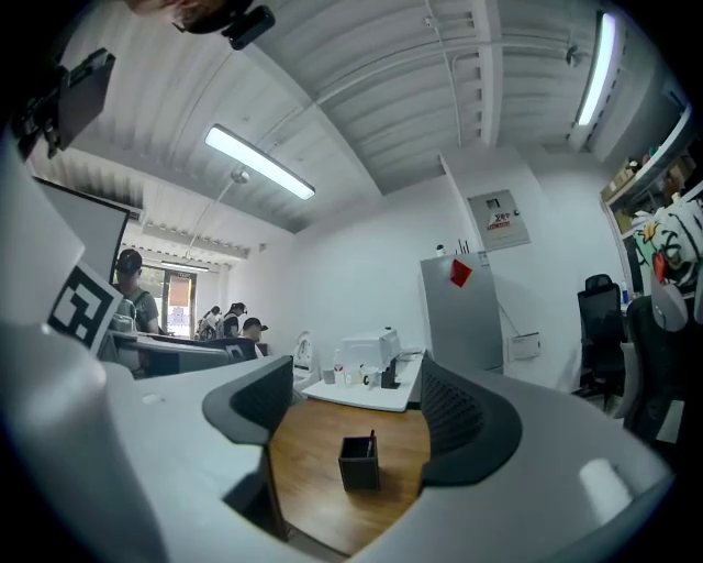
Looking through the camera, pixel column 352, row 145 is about 1.52 m away.
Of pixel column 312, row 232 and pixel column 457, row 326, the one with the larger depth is pixel column 312, row 232.
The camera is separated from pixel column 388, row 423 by 0.51 m.
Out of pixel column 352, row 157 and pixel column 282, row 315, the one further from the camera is pixel column 282, row 315.
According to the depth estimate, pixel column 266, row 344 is 2.91 m from the camera.
